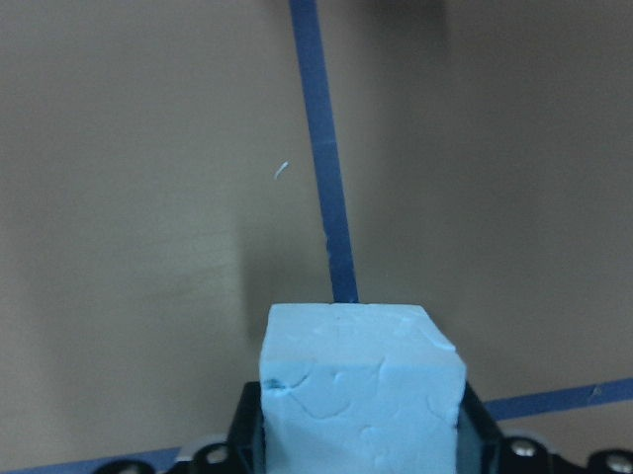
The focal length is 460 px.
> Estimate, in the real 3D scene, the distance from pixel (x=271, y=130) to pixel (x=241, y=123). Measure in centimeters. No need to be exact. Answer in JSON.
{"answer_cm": 1}
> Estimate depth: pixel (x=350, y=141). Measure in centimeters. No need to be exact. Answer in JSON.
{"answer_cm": 18}
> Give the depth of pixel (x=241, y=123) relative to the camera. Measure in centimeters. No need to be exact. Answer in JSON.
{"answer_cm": 17}
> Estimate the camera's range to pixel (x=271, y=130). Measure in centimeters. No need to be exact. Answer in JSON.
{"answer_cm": 18}
